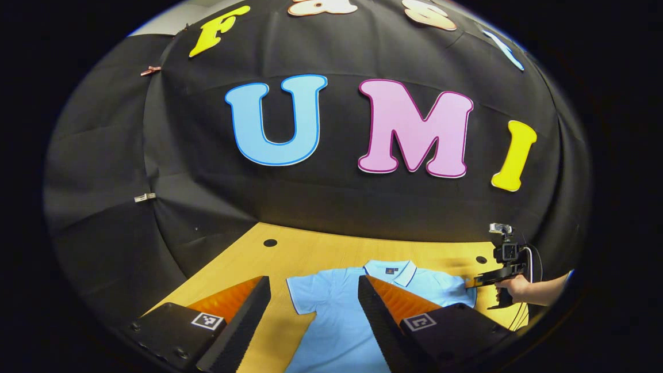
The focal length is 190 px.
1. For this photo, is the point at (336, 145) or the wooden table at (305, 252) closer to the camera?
The point at (336, 145).
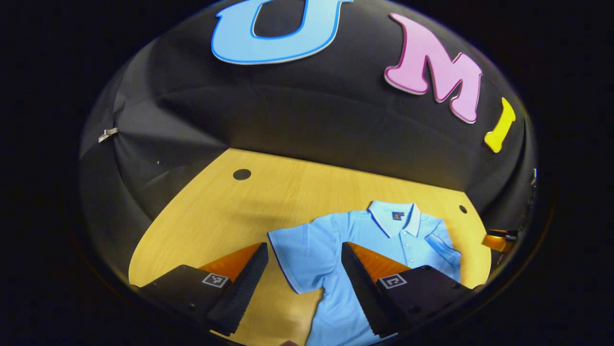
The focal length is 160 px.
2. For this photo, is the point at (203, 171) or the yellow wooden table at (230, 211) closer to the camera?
The yellow wooden table at (230, 211).
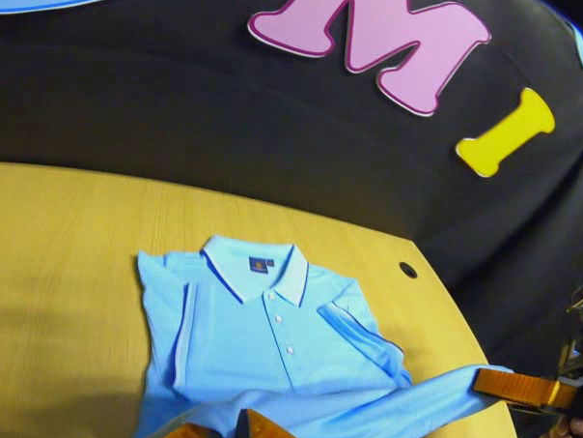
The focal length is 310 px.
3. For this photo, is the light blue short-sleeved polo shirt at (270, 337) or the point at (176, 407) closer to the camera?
The point at (176, 407).
